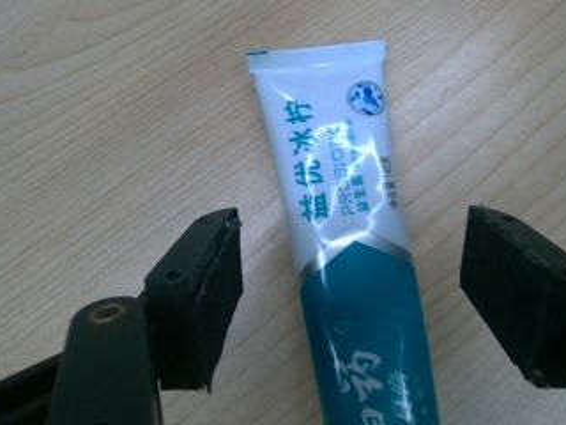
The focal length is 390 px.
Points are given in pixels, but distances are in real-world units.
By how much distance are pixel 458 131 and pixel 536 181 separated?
3.0 cm

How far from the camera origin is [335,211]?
0.11 m

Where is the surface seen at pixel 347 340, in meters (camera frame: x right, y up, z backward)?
(0.018, -0.036, -0.105)

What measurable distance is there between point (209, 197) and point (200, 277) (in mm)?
66

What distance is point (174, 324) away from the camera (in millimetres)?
70

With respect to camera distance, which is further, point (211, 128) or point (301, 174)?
point (211, 128)

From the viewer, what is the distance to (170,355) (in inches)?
2.82

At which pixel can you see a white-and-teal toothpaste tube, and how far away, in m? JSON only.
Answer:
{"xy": [345, 231], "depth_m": 0.112}

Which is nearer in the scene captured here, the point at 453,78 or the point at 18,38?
the point at 453,78

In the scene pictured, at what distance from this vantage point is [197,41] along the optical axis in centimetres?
14.3

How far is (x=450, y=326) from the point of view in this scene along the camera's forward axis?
12.2cm

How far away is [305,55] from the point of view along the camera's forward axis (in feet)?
0.41

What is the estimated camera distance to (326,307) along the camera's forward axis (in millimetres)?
109

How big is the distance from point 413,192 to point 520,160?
38 millimetres

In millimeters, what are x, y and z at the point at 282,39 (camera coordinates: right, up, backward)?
(0, 62, -138)

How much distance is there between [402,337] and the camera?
0.10 m

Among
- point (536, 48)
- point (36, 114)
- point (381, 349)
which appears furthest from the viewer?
point (36, 114)

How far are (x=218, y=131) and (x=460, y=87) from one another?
3.38 inches
